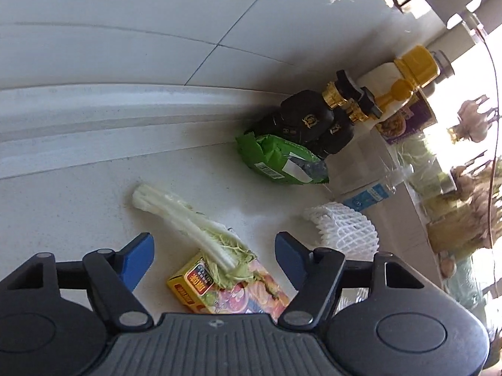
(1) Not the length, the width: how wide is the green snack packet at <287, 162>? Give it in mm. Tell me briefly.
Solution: The breadth of the green snack packet at <287, 162> is about 48 millimeters.
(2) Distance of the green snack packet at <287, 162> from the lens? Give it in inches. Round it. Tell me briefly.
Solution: From the viewpoint of this photo, the green snack packet at <287, 162> is 11 inches away.
